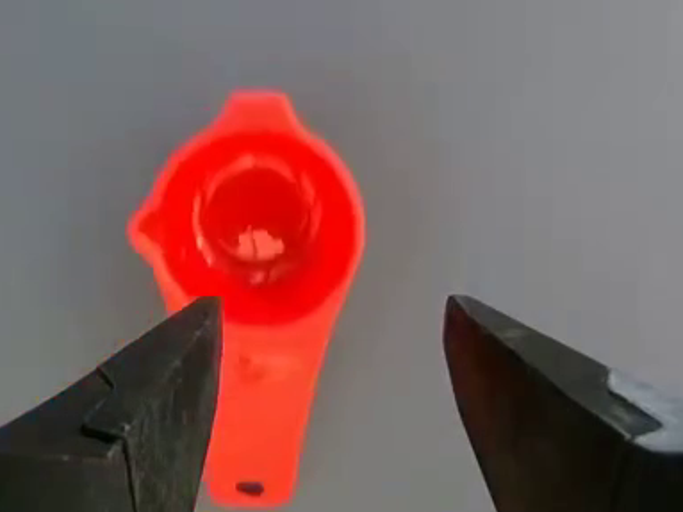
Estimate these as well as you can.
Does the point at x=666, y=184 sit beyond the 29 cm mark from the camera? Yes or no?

no

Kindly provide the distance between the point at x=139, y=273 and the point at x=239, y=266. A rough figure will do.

4 cm

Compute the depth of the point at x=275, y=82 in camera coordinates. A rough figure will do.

18 cm

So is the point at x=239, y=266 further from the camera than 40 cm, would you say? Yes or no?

no

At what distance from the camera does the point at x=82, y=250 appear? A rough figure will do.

19 cm

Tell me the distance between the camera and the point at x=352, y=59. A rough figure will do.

18 cm

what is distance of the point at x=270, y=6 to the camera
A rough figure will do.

18 cm

